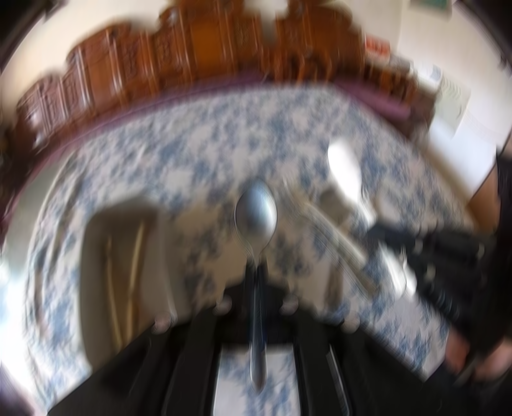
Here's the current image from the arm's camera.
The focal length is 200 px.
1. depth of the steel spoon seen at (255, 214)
13.5 centimeters
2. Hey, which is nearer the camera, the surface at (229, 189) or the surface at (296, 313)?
The surface at (296, 313)
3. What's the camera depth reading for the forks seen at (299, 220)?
24.8 centimeters
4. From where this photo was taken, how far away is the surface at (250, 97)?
49.8 centimeters
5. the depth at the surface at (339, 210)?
24.6 centimeters
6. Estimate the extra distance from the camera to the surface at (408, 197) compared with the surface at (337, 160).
10.9 centimeters
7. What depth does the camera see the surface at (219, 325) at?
7.0 centimeters
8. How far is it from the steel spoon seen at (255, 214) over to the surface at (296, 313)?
7.7 centimeters
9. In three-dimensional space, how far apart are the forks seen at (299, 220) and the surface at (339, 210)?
5.7 centimeters
